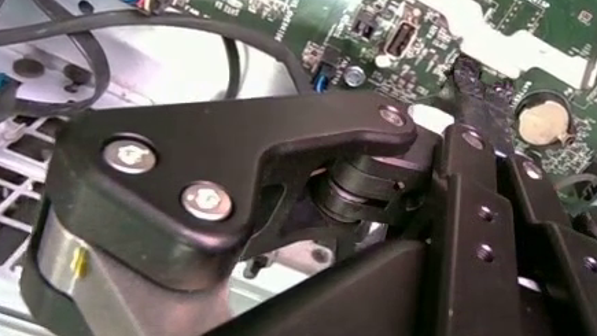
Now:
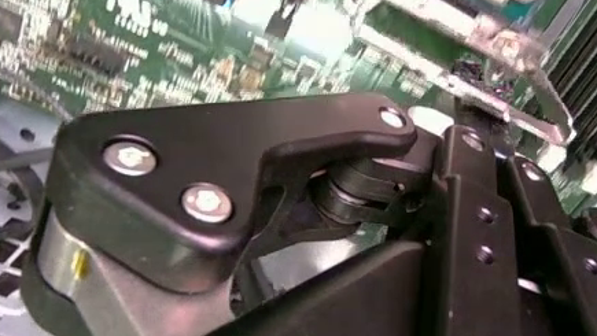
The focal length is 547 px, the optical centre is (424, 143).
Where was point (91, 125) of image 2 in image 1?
on the gripper
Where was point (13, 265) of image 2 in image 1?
hidden
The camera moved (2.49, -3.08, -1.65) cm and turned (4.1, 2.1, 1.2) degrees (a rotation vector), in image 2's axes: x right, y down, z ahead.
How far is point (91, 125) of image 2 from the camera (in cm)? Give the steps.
Same point in image 1: it moves with the camera, so can't triangulate
Depth ≈ 7.2 cm
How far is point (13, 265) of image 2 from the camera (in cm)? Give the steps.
Same point in image 1: hidden, so can't triangulate
Depth ≈ 21.5 cm
